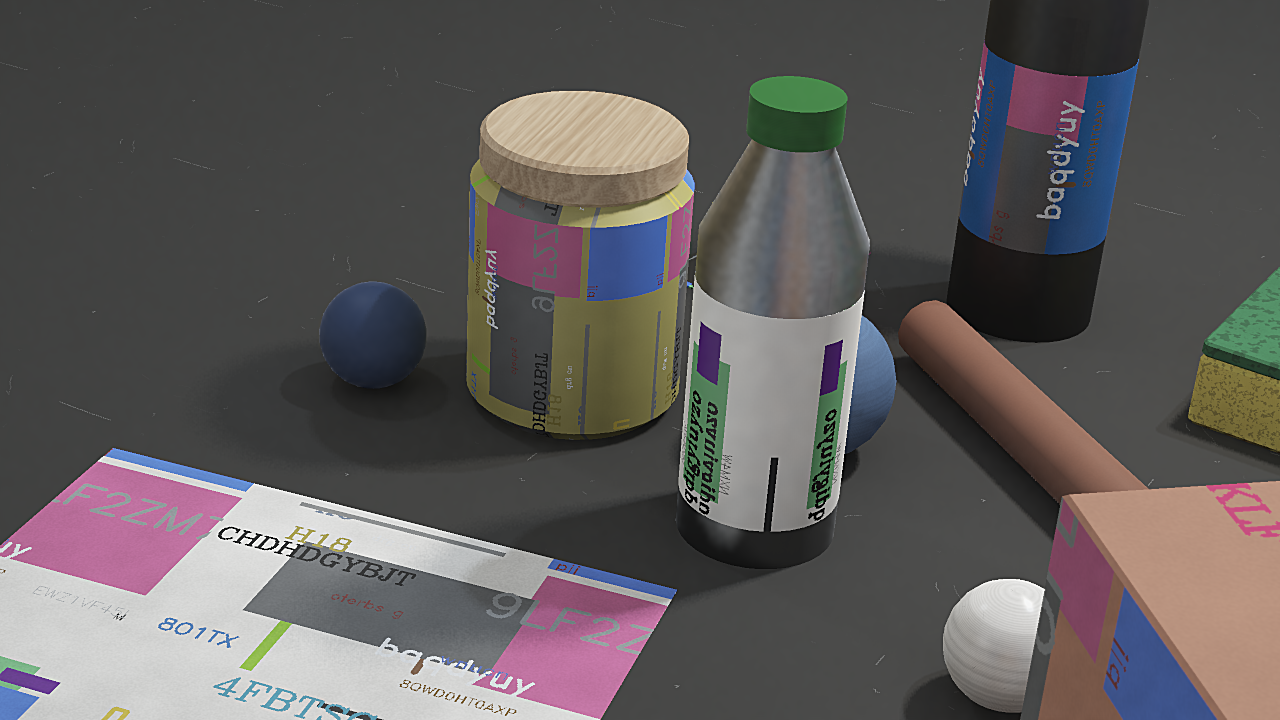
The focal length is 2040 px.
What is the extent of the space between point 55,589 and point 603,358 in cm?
20.2

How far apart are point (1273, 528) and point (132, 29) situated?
86.9 cm

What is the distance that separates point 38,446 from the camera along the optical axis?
717 millimetres

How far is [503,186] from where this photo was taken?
70.3 cm

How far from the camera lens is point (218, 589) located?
64.8 cm

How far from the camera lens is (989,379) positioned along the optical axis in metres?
0.75

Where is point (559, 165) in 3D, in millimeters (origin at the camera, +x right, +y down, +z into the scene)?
(-27, -66, 689)

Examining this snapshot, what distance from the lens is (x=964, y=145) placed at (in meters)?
1.01

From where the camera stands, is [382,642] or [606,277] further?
[606,277]

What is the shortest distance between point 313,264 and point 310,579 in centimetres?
22.8

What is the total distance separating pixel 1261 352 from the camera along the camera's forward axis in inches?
29.77

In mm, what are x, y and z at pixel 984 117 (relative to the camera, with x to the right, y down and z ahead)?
(136, -95, 803)

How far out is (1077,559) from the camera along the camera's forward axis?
326 mm

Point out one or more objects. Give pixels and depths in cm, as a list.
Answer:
- jar (578, 263): 70.0 cm

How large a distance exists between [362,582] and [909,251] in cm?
34.1

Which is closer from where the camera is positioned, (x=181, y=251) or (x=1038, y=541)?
(x=1038, y=541)

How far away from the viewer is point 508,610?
25.49 inches

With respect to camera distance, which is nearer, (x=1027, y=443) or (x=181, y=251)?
(x=1027, y=443)
